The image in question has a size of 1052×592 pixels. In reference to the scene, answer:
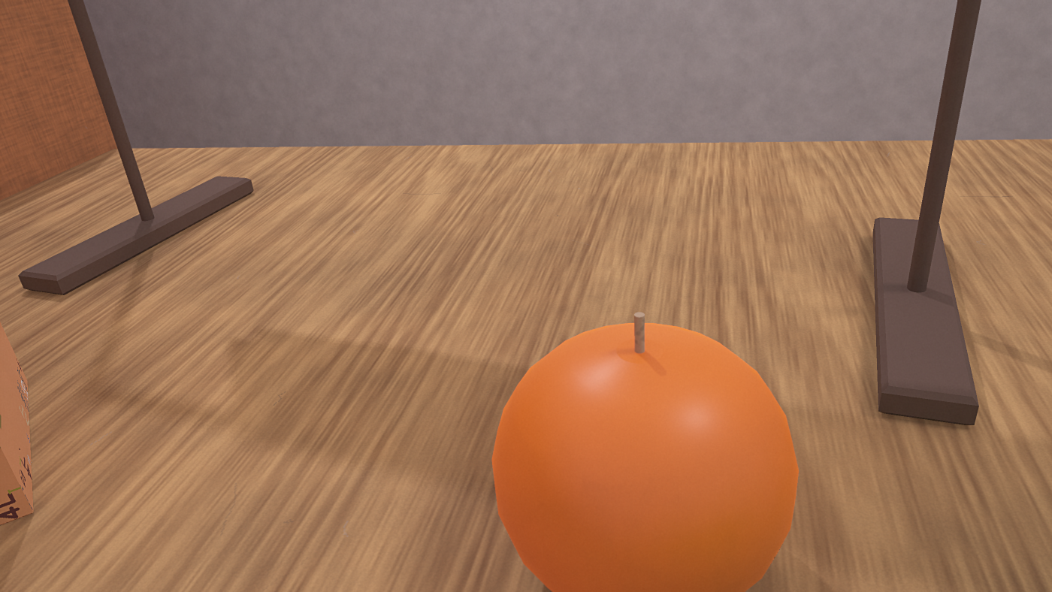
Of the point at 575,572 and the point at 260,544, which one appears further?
the point at 260,544

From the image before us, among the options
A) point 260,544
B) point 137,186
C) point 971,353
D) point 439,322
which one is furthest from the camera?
point 137,186

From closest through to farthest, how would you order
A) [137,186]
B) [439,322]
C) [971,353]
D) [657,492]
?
[657,492] → [971,353] → [439,322] → [137,186]

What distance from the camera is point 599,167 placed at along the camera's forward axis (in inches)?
21.01

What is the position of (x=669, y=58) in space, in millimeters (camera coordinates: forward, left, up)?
(2511, -472, 781)

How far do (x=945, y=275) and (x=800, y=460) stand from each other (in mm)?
138

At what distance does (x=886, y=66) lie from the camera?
2.28 m

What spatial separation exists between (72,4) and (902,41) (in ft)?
7.69

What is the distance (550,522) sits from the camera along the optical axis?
0.17 meters

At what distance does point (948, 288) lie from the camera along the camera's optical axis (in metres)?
0.32

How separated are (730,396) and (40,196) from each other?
58.2 centimetres

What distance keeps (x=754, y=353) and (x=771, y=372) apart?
14 mm

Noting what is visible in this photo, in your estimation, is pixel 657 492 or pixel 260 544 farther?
pixel 260 544

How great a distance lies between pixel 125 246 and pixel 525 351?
0.879 feet

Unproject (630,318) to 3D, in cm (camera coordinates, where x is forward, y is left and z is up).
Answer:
(34.6, -4.8, -1.0)

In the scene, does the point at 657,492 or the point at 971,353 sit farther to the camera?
the point at 971,353

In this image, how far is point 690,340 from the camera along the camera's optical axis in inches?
7.59

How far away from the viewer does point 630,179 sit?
0.51 m

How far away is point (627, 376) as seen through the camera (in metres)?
0.18

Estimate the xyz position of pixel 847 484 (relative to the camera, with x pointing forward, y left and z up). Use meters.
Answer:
(0.243, -0.102, -0.060)

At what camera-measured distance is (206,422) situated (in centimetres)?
30.0

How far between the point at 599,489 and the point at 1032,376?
21.0 centimetres

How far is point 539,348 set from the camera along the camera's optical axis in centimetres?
32.9
